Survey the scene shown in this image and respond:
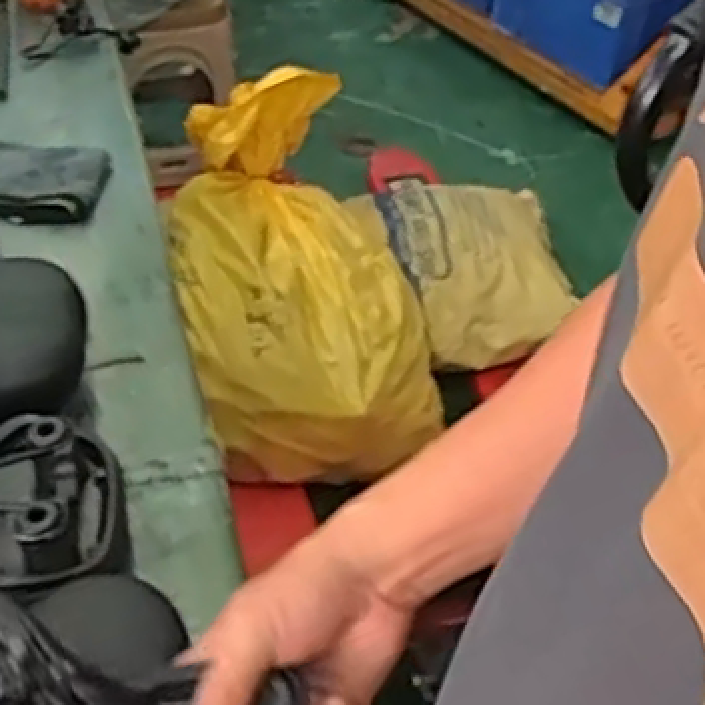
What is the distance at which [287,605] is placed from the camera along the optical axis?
0.56m

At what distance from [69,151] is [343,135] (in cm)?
140.8

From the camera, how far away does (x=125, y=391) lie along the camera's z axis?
109.0 centimetres

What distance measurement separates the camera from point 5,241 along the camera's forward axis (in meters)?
1.23

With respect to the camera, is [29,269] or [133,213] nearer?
[29,269]

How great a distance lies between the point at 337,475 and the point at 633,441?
150.3 centimetres

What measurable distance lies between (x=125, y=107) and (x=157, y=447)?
672mm

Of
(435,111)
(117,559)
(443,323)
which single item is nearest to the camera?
(117,559)

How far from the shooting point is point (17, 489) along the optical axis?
932 millimetres

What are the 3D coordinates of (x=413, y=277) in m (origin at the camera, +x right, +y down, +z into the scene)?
(0.107, -0.135, 2.001)

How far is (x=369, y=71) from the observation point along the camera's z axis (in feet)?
9.31

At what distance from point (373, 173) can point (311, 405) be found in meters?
1.00

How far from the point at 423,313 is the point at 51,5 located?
0.80 metres

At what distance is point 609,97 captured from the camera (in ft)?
8.74

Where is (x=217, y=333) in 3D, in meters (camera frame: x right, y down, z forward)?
(-0.207, -0.031, 1.714)

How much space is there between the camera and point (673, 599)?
0.926 ft

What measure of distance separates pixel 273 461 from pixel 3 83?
701 millimetres

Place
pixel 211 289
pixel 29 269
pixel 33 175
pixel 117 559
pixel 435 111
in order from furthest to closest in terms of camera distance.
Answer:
1. pixel 435 111
2. pixel 211 289
3. pixel 33 175
4. pixel 29 269
5. pixel 117 559

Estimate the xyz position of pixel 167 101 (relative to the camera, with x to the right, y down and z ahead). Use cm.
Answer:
(-42.6, -57.8, 253.8)

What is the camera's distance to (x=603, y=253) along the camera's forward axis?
2485mm

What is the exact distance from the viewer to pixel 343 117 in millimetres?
2697

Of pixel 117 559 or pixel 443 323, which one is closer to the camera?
pixel 117 559

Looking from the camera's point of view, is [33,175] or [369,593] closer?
[369,593]
